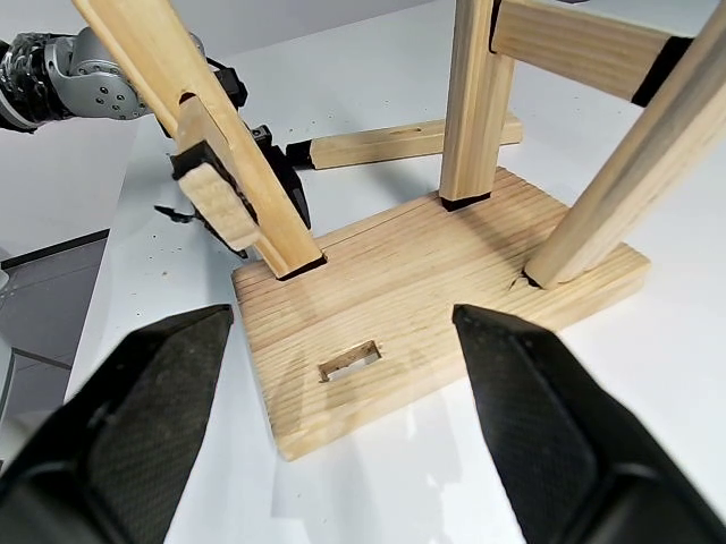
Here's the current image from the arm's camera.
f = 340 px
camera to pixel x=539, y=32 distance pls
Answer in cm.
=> Approx. 16.3 centimeters.
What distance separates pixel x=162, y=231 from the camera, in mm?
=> Approx. 345 millimeters.
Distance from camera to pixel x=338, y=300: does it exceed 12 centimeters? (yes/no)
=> Yes.
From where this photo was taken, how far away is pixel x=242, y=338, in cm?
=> Approx. 24.5 centimeters.
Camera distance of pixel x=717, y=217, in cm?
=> Approx. 24.7 centimeters.
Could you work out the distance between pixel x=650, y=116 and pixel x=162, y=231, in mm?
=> Approx. 372 millimeters.
